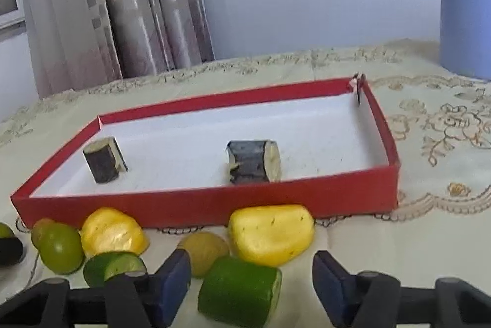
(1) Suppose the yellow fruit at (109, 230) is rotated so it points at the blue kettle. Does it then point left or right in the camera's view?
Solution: right
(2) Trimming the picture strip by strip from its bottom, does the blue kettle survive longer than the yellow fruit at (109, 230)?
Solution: yes
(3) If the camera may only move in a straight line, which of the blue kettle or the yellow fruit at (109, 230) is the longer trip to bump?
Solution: the blue kettle
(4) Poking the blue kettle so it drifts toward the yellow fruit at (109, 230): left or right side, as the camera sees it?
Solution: right
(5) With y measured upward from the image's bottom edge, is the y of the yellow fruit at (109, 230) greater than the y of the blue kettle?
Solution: no
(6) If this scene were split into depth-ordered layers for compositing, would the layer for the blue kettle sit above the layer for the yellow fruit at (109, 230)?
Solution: no
